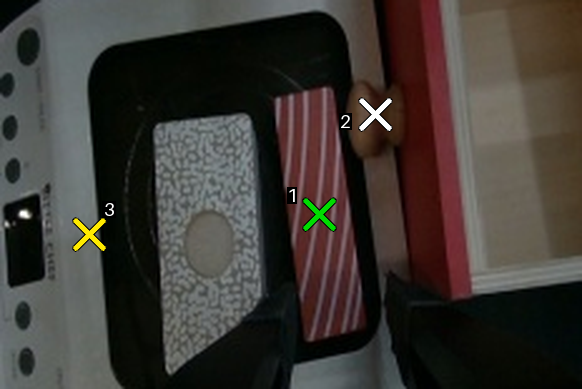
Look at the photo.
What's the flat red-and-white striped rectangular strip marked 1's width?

about 2.5cm

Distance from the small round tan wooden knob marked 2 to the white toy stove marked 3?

about 12.7cm

